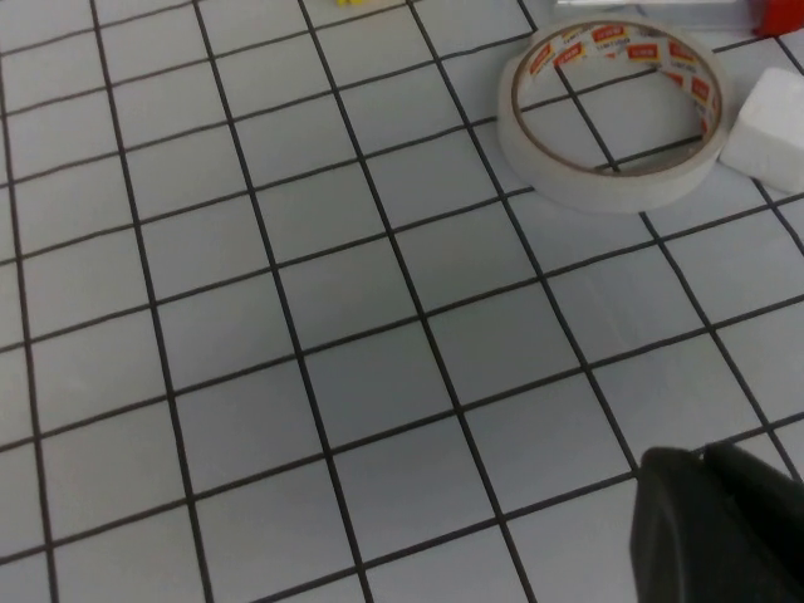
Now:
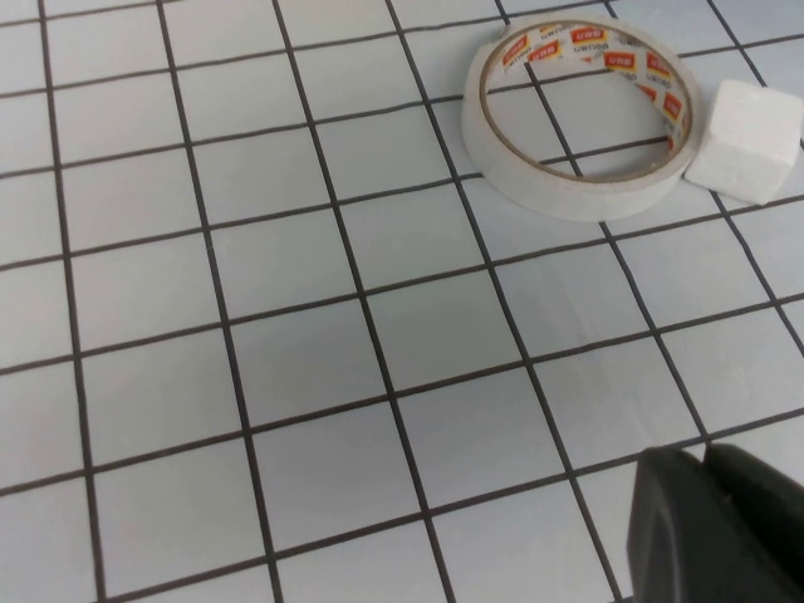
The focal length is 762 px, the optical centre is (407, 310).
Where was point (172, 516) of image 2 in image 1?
[268, 536]
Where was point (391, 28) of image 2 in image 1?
[428, 58]
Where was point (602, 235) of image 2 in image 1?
[649, 235]
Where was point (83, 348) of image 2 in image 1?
[175, 388]
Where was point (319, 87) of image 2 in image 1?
[366, 122]
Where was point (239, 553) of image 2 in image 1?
[331, 565]
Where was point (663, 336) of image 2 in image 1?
[719, 331]
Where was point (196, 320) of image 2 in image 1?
[273, 354]
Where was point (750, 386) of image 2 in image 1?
out of view
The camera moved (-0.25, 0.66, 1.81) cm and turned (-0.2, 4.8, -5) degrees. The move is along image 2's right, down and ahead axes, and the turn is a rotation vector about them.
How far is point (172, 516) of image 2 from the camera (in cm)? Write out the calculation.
Same point in image 1: (268, 536)
Lens distortion: small
Corrected for the turn = (268, 536) rotated by (0.2, -4.8, 5) degrees = (181, 522)
Disparity in x = 181 - 172 = 9 px, too small to triangulate
Estimated depth ~ 25.1 cm
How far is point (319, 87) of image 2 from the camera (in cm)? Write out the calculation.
Same point in image 1: (366, 122)
Lens distortion: small
Corrected for the turn = (366, 122) rotated by (0.2, -4.8, 5) degrees = (318, 112)
Disparity in y = 112 - 87 = 25 px
Pixels from centre = 112 - 310 = -198 px
Depth = (focal length * move down - pixels from centre * move ahead) / disparity = (762 * 0.66 - (-198) * 1.81) / 25 = (502.92 - (-358.38)) / 25 = 861.3 / 25 = 34.5 cm
